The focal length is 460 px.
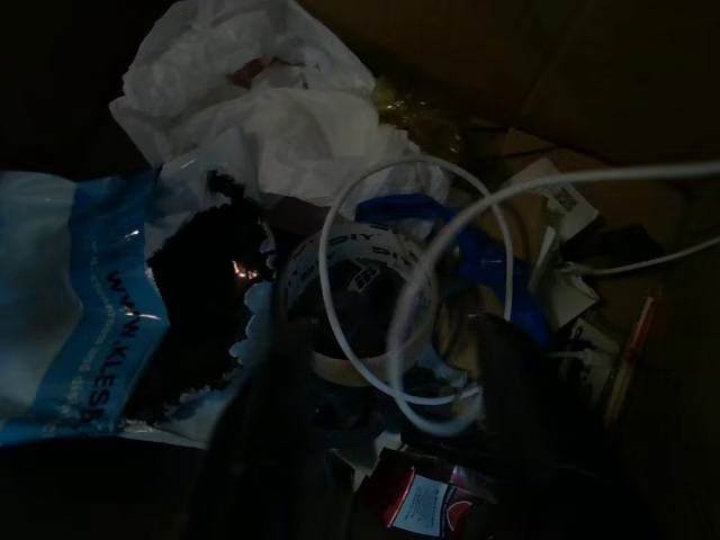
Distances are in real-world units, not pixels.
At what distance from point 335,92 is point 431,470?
200mm

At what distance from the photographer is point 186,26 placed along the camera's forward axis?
25.9 cm

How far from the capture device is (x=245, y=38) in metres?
0.262

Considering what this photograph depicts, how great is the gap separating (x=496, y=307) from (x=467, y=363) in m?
0.029

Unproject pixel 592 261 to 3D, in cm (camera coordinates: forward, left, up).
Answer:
(26.4, -13.5, 0.2)

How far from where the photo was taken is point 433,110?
0.786ft

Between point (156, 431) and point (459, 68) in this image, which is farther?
point (459, 68)

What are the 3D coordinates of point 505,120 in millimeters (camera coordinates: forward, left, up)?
(295, -94, 93)

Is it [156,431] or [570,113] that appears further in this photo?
[570,113]

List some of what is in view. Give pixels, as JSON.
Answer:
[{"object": "white looped cable", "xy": [395, 339]}]

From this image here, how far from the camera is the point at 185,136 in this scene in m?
0.253

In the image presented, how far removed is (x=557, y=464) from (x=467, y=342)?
0.146m

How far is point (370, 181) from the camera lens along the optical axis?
8.79 inches

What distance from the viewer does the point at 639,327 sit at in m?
0.257

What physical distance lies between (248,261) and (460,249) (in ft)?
0.328

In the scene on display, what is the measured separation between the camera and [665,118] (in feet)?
0.826

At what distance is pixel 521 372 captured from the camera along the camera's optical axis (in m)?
0.085
